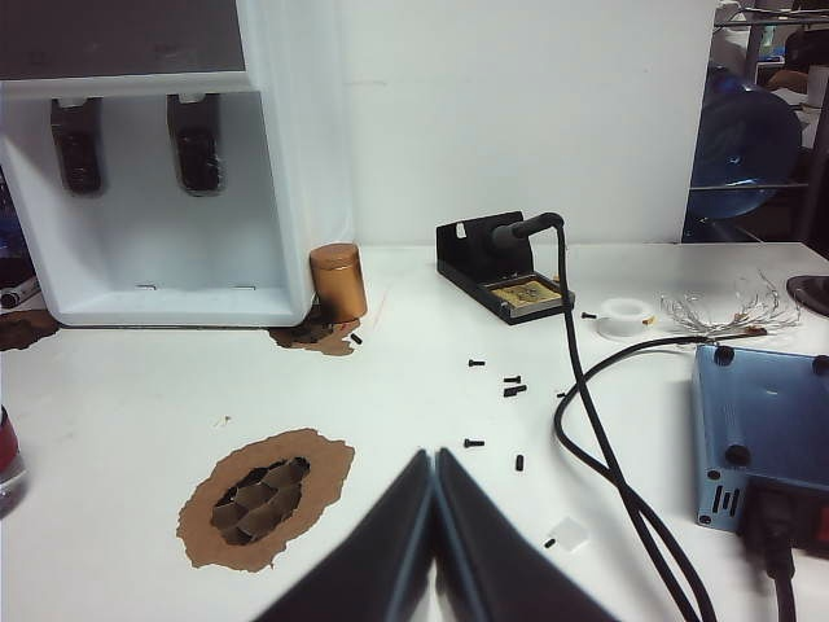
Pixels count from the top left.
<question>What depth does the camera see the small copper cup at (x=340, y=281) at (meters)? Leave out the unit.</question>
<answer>0.562</answer>
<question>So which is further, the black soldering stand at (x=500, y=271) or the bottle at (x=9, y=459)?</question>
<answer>black soldering stand</answer>
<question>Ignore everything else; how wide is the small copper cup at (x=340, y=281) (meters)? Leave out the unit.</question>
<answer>0.045</answer>
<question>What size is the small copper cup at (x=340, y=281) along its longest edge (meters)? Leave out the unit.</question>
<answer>0.077</answer>
